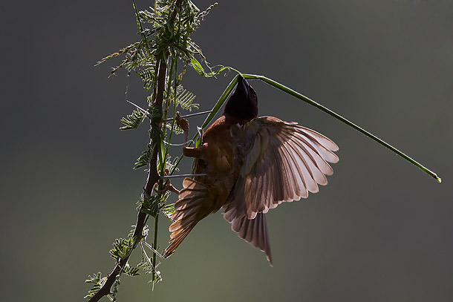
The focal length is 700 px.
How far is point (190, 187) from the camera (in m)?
0.511
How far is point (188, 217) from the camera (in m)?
0.512
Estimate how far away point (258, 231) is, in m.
0.552
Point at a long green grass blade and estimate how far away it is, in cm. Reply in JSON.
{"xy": [340, 119], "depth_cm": 44.7}
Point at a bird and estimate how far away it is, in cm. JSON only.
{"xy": [249, 171], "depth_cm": 53.1}
